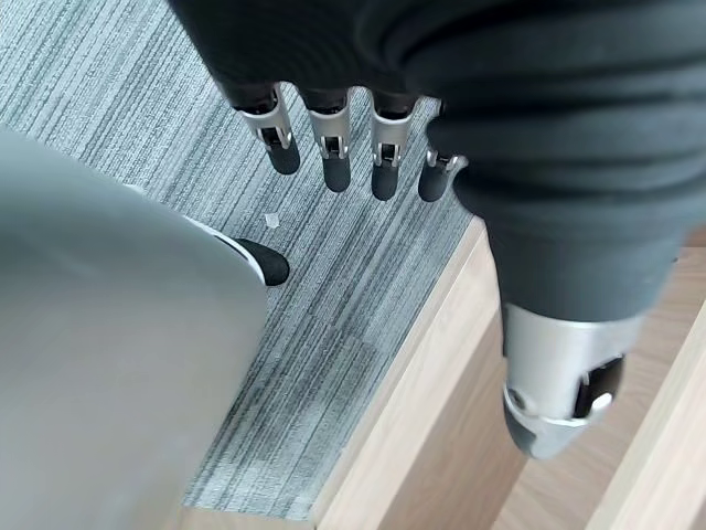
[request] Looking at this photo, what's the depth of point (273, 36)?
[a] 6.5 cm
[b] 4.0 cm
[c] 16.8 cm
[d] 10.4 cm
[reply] [a] 6.5 cm
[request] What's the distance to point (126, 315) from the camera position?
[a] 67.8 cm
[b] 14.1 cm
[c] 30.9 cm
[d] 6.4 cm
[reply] [b] 14.1 cm
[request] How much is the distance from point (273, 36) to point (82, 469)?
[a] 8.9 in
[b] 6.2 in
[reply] [b] 6.2 in
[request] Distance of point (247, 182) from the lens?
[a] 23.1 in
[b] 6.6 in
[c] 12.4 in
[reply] [a] 23.1 in
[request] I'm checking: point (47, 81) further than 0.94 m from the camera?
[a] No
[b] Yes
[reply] [a] No
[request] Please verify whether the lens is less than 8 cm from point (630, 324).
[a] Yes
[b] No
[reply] [a] Yes
